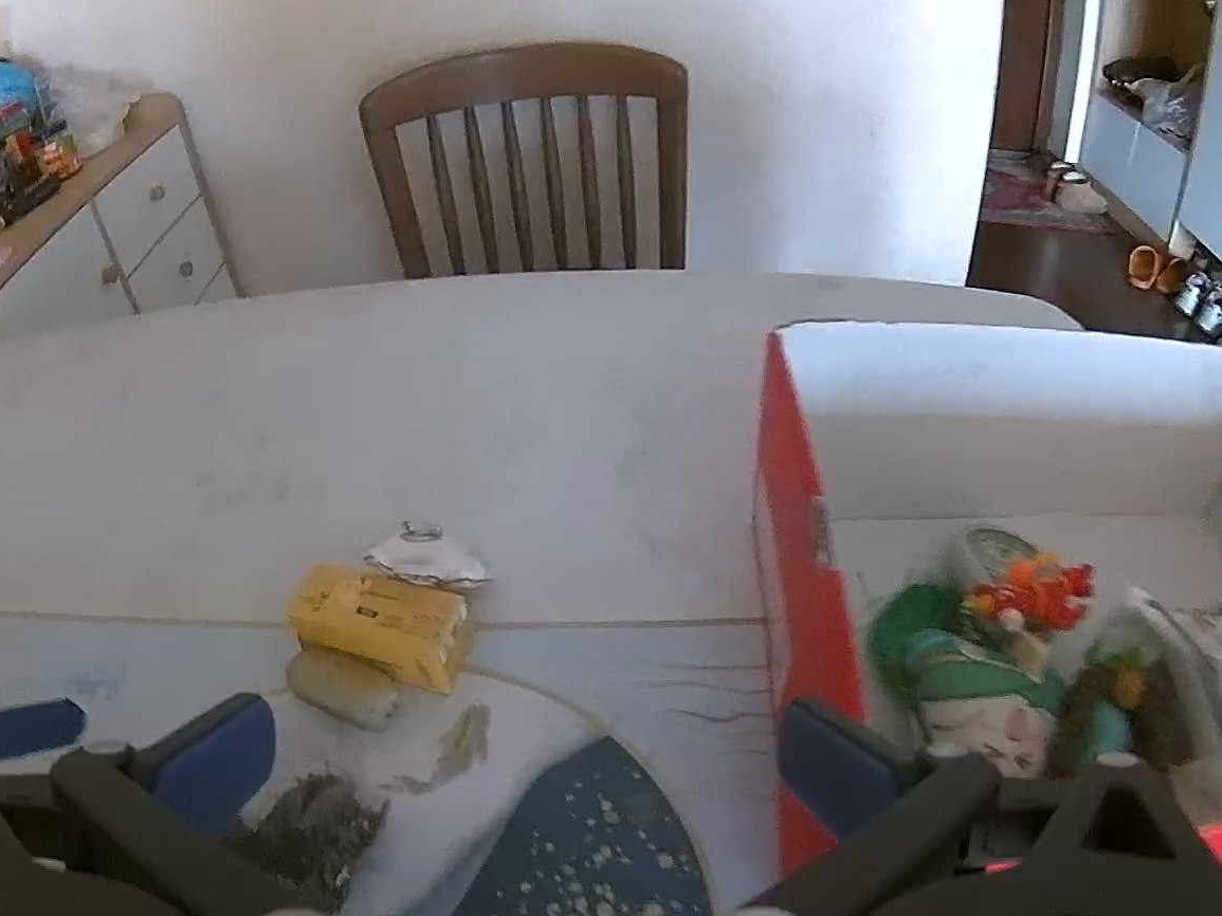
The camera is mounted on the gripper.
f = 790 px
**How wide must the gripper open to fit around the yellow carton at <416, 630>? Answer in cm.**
Somewhere near 3.6 cm.

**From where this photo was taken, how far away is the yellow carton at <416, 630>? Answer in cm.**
Maybe 30.7 cm.

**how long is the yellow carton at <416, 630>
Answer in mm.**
around 78 mm

